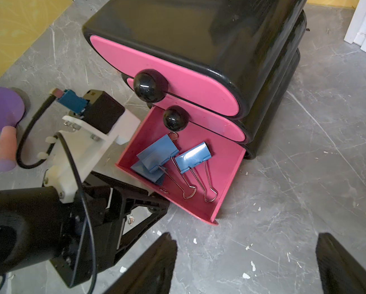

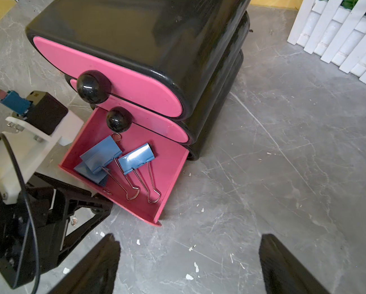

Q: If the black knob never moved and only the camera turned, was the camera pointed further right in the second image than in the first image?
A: yes
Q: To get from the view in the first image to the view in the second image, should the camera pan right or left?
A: right
